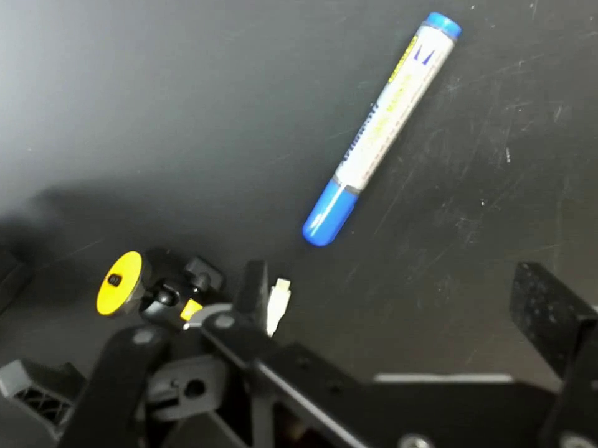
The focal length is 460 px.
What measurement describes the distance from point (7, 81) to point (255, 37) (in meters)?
0.123

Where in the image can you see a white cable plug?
[278,301]

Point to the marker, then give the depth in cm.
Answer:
(382, 127), 23.1 cm

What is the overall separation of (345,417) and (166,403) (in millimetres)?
54

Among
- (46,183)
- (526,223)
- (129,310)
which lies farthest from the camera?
(526,223)

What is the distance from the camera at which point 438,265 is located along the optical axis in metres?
0.285

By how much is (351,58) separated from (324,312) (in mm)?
154

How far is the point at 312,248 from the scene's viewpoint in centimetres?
27.4

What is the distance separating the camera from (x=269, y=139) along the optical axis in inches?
9.68

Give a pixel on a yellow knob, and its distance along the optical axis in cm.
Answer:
(119, 283), 22.8 cm

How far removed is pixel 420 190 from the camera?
0.263 meters

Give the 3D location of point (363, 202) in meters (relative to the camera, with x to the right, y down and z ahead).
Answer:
(0.037, -0.012, 0.264)

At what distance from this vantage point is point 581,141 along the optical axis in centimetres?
25.7

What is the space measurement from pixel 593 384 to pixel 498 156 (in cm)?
19.5

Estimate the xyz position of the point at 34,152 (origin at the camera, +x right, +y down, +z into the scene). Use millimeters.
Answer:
(-138, -38, 242)

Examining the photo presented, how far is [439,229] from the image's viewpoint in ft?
0.900

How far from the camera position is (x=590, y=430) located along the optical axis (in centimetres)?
7.1

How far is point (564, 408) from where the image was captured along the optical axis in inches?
2.99

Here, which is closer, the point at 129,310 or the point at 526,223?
the point at 129,310

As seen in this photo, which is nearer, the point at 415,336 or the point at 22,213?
the point at 22,213
